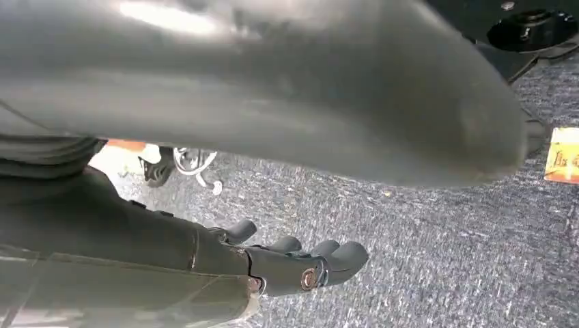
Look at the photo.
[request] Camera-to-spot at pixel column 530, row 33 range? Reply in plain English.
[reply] Looks like 21.4 cm.
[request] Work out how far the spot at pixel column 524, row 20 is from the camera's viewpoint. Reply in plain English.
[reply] It's about 20.7 cm away.
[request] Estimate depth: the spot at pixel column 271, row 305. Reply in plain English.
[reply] Close to 78.6 cm.
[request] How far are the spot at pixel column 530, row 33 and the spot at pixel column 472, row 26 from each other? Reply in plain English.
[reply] Straight line: 4.5 cm.
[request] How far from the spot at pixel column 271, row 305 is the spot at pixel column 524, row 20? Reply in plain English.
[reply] Somewhere around 78.0 cm.
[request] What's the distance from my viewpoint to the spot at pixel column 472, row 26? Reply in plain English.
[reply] I'd say 21.0 cm.
